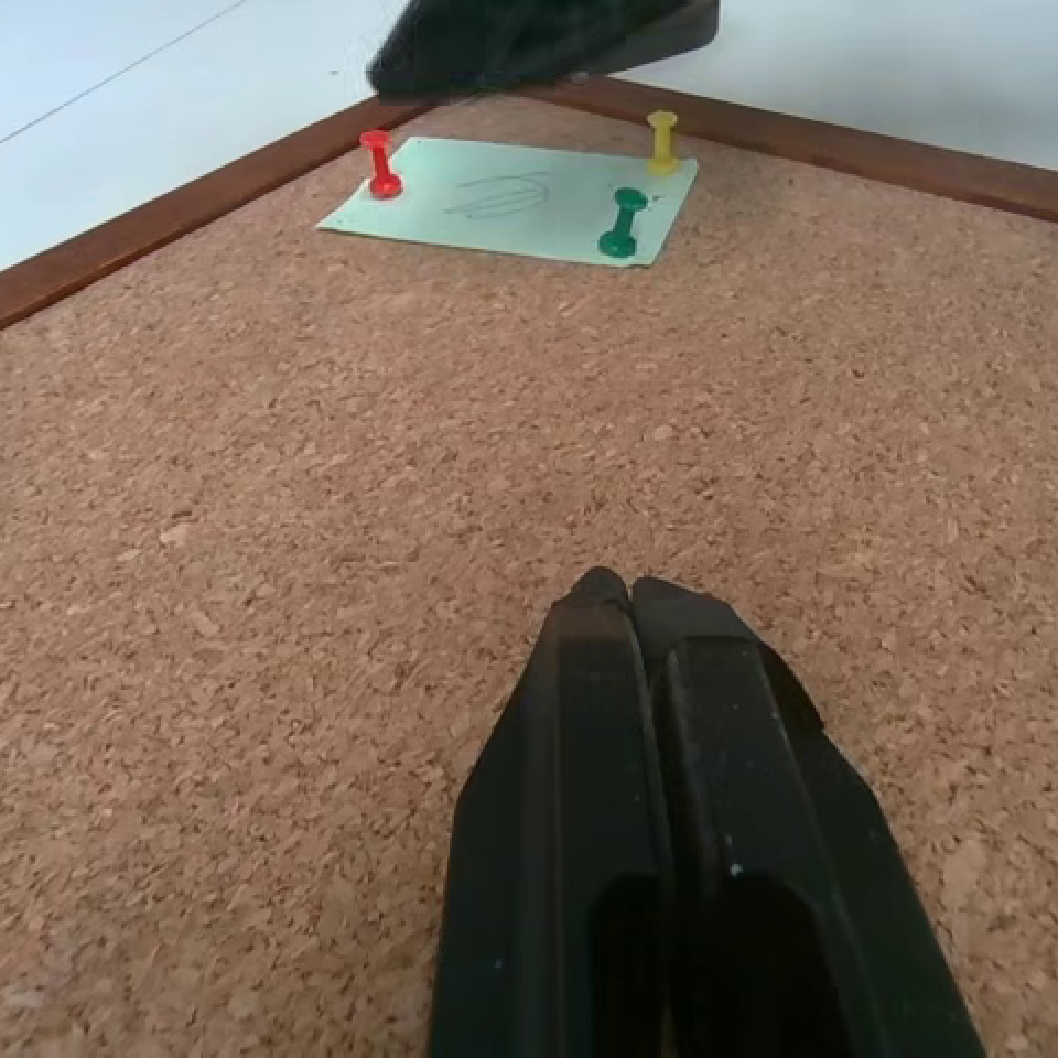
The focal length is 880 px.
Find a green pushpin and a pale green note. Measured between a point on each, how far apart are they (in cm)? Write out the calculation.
Green pushpin: at (624, 223), depth ≈ 17.8 cm
Pale green note: at (512, 201), depth ≈ 19.6 cm
Gap across the image ≈ 2.6 cm
Depth gap = 19.6 − 17.8 = 1.8 cm
Total distance = √(gap across the image² + depth gap²) = √(2.6² + 1.8²) = 3.2 cm
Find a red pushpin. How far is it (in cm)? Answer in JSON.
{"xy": [382, 162], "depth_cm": 20.0}
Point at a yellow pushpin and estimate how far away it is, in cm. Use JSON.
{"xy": [664, 139], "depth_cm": 20.2}
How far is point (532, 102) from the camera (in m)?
0.237
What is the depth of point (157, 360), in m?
0.161
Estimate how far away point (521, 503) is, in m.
0.129
